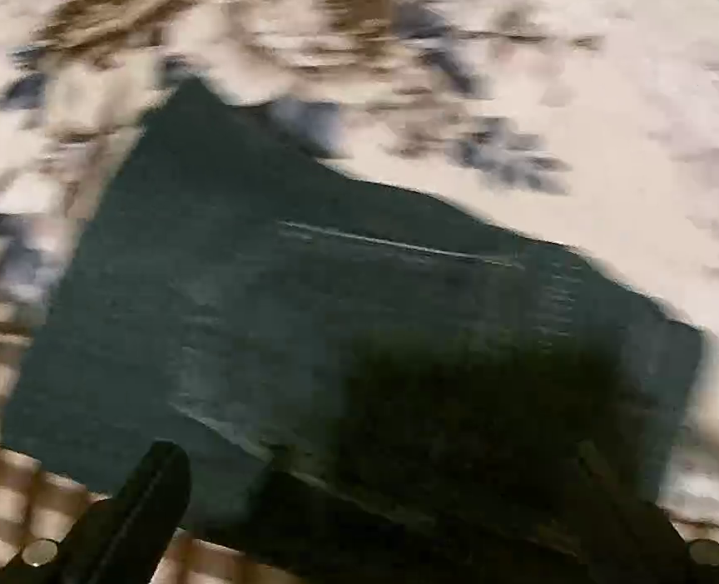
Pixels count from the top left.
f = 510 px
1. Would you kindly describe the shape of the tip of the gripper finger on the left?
Rounded
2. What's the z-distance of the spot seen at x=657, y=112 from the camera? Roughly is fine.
about 313 mm
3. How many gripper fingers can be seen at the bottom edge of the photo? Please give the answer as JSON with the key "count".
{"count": 2}
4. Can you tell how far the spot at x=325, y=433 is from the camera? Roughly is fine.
about 225 mm
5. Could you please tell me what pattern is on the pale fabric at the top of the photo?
A blurry floral pattern
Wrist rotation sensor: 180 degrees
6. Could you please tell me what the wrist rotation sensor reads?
180 degrees
